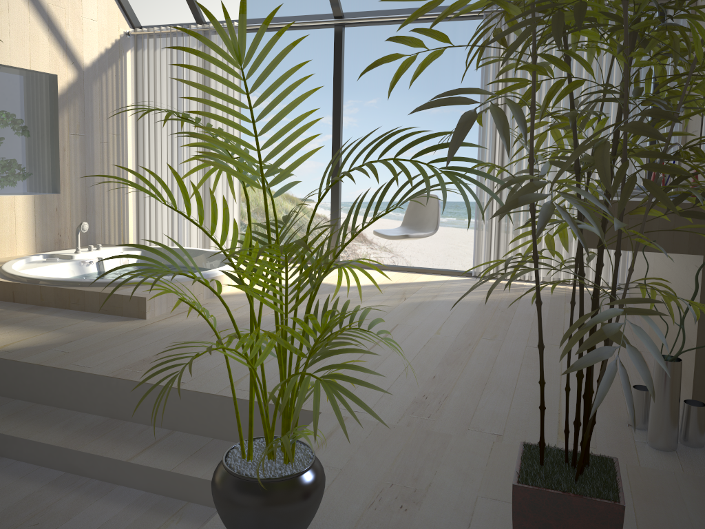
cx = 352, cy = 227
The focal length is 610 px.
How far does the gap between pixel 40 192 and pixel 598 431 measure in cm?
453

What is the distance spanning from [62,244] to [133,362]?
2915mm

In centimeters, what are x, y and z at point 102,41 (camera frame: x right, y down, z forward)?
(-222, -166, 542)

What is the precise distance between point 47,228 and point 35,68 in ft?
4.15

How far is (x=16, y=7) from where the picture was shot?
4.58 meters

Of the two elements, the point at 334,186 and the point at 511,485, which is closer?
the point at 511,485

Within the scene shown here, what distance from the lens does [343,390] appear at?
1196mm

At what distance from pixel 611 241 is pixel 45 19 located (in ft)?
15.1

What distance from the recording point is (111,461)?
2146mm

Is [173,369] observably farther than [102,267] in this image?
No

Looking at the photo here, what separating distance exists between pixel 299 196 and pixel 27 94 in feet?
34.6

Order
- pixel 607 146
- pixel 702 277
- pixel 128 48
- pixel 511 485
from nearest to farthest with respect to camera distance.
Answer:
pixel 607 146 < pixel 511 485 < pixel 702 277 < pixel 128 48

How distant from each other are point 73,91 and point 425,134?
35.8 feet

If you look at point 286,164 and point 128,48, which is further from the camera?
point 286,164

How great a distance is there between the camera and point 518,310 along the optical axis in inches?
150

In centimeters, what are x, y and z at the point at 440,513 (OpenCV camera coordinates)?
(22, 72, 155)

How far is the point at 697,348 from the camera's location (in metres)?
1.93

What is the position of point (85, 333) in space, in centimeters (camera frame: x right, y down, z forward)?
(-135, 53, 309)

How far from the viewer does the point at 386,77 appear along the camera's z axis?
49.6 feet

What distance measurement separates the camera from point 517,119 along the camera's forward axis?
36.4 inches

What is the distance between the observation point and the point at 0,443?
7.63 feet

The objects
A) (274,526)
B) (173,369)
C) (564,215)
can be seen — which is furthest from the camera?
(173,369)

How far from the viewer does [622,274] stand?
14.7 feet
